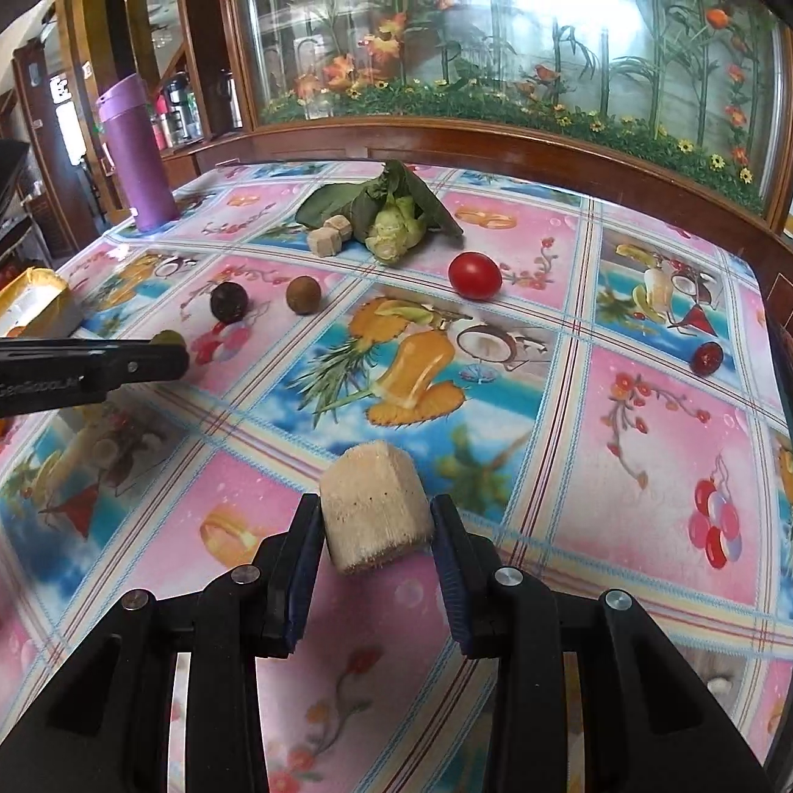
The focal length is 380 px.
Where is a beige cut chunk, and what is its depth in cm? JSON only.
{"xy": [373, 499], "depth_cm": 10.1}
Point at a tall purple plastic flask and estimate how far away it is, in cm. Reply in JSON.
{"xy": [160, 207], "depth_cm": 38.0}
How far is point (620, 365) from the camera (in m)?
0.179
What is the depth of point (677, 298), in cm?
20.7
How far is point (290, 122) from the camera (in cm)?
104.1
